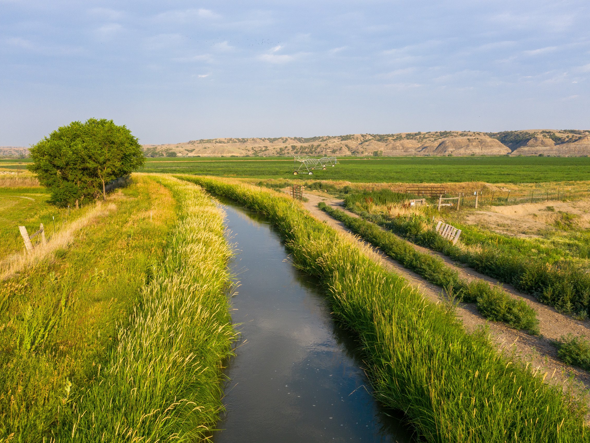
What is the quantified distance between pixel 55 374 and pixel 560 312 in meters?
10.6

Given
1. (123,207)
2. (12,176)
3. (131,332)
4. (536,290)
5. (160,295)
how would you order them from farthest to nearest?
(12,176), (123,207), (536,290), (160,295), (131,332)

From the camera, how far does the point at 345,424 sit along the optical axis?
551cm

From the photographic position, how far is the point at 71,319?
22.4ft

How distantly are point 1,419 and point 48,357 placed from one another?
1.41 m

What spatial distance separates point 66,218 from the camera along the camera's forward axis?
2105 centimetres

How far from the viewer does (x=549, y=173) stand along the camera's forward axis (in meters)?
68.8

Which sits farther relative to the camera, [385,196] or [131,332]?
[385,196]

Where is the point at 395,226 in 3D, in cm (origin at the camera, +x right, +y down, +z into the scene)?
(553, 29, 1881)

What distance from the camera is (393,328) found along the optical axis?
6.20 m

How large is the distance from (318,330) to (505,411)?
4932 millimetres

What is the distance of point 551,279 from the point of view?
9.53 meters

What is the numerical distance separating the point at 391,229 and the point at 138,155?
30178mm

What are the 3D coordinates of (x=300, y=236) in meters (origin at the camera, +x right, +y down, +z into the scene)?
(0.23, 0.62, 14.35)

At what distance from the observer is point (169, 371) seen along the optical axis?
5.19 m

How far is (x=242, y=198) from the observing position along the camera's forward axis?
31.1 metres

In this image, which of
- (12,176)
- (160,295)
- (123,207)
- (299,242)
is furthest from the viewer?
(12,176)

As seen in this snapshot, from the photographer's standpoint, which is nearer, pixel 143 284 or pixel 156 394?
pixel 156 394

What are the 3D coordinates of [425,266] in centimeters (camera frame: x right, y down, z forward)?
(436, 151, 1145)

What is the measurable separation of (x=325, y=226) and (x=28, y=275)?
11.1m

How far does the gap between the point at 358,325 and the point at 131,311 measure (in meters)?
4.92

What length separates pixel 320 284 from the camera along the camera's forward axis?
1168cm

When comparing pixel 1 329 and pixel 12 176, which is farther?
pixel 12 176
